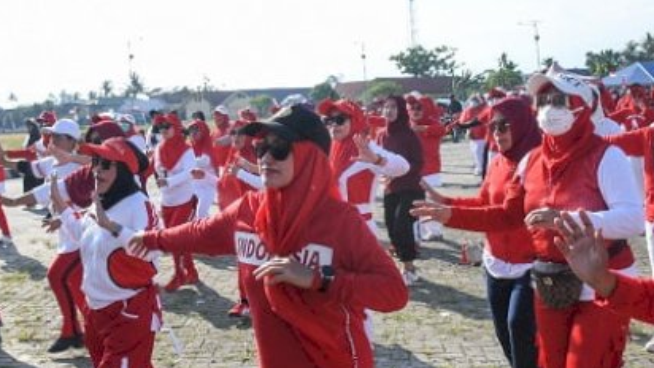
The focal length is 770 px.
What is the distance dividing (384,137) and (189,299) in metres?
3.02

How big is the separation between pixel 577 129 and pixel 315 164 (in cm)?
158

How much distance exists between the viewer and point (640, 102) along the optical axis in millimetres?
14441

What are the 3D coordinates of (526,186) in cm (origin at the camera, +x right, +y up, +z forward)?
(111, -1, 424)

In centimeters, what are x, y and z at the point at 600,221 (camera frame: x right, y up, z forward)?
(131, -18, 364)

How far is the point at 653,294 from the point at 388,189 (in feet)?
21.6

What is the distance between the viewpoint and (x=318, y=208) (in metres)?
3.20

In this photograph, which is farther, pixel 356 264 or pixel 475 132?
pixel 475 132

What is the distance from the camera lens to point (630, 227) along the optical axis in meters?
3.66

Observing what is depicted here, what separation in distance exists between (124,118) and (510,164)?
308 inches

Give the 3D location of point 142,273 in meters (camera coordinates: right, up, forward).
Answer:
(-1.06, -0.51, 4.45)

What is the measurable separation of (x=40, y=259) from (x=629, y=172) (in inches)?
404

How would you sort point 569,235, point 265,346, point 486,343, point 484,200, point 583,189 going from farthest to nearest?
point 486,343 → point 484,200 → point 583,189 → point 265,346 → point 569,235

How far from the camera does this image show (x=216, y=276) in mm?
10328

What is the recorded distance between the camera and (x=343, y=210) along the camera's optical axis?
10.6 ft

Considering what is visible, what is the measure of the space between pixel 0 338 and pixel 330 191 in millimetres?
5770

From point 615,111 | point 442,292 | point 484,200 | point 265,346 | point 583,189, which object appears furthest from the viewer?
point 615,111

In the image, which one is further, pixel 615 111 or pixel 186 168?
pixel 615 111

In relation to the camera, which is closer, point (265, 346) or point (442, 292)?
point (265, 346)

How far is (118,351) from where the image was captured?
438 cm

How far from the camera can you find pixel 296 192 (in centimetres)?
317

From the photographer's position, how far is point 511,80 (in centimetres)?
6413

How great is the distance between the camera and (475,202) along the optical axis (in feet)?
15.5
